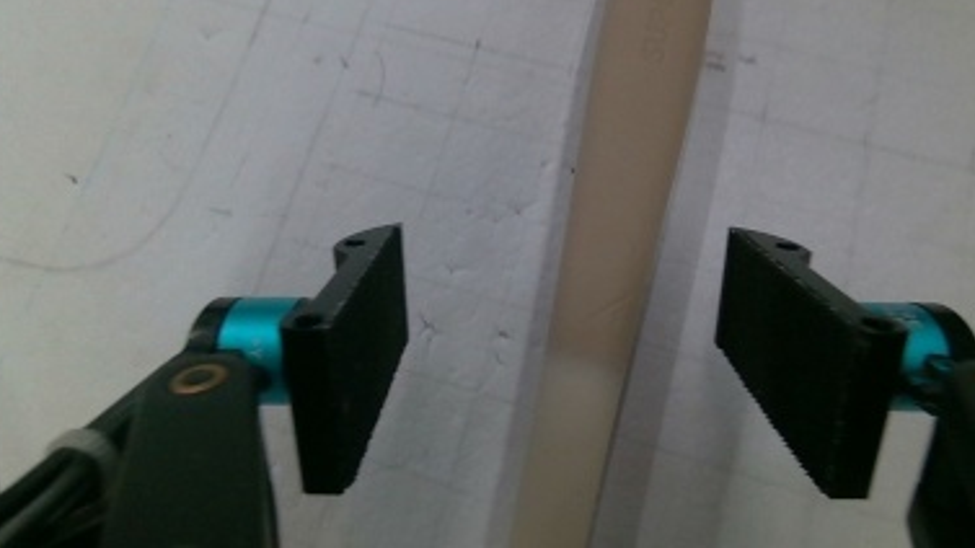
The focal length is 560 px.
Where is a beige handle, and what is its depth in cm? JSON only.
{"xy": [653, 37], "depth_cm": 12.5}
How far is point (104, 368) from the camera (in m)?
0.122
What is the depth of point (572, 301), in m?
0.115
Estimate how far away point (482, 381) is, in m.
0.119
